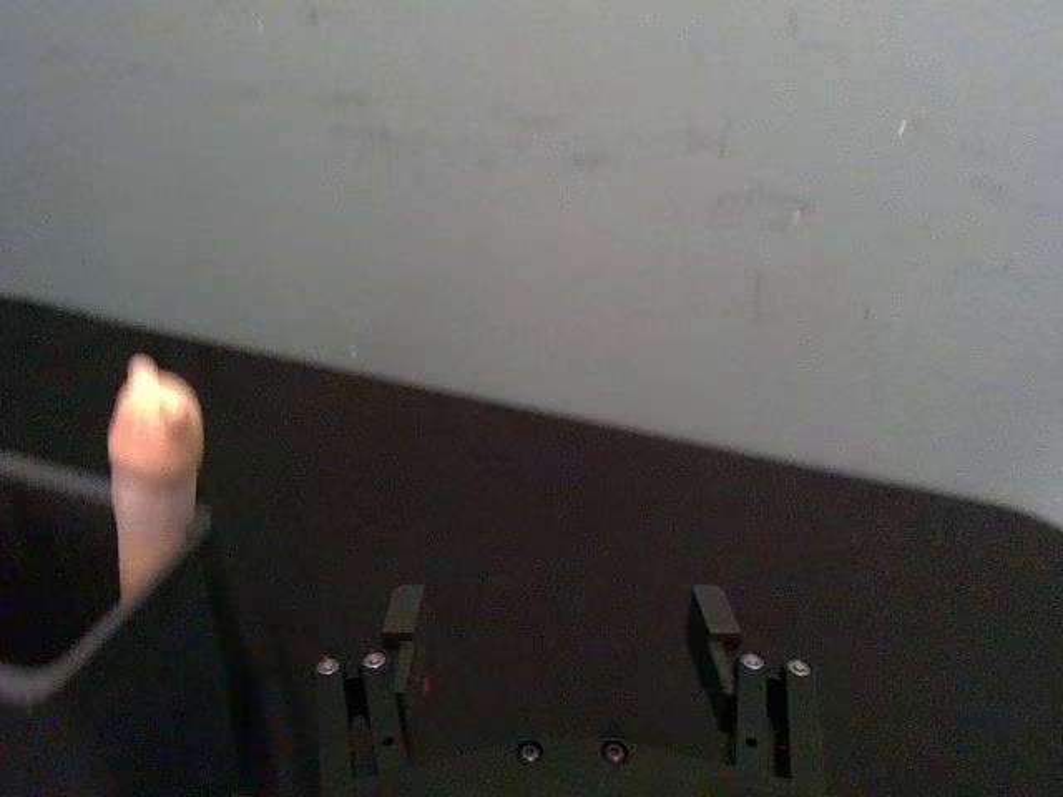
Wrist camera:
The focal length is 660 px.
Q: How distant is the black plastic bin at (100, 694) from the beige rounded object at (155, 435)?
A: 4.9cm
